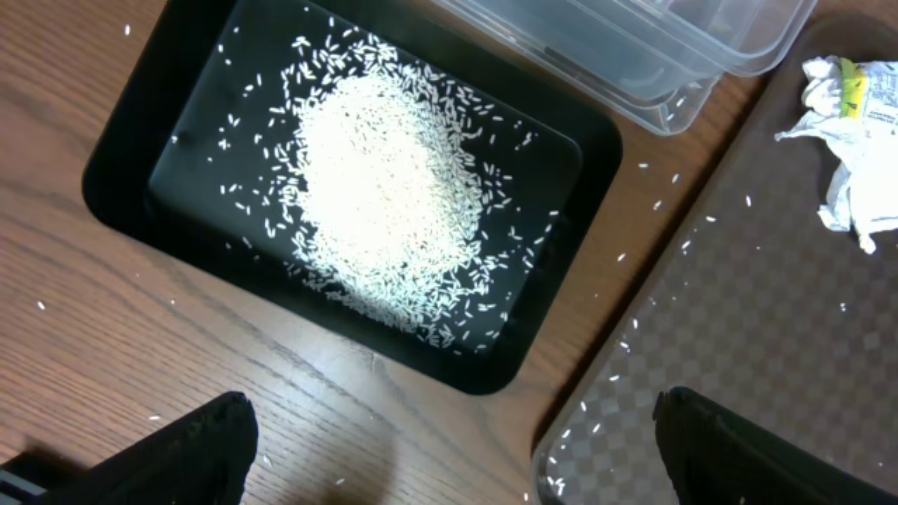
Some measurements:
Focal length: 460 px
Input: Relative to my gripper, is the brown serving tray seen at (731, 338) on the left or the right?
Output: right
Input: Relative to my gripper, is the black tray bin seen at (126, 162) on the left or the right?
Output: left
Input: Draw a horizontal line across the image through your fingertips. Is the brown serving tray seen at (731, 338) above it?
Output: yes
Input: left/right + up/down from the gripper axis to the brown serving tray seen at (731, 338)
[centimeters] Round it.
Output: right by 20, down by 12
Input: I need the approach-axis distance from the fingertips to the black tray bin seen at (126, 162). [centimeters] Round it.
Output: 19
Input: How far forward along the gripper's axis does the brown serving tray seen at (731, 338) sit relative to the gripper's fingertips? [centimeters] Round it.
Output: 19
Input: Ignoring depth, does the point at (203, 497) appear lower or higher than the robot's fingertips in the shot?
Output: lower
